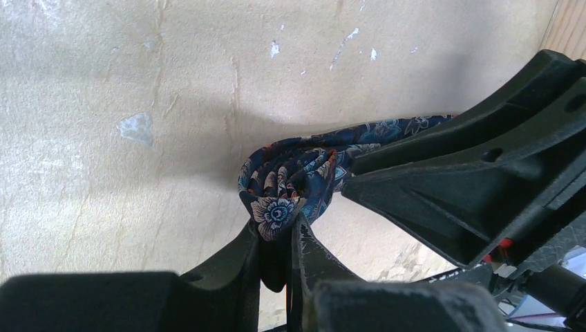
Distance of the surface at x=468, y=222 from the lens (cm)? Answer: 14.9cm
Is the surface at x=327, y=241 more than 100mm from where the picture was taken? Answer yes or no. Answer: yes
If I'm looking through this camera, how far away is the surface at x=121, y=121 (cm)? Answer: 14.7cm
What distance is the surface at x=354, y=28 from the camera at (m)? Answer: 0.184m
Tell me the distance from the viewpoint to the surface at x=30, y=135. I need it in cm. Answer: 13.3cm
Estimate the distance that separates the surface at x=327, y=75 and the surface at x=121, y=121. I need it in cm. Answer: 12.0cm
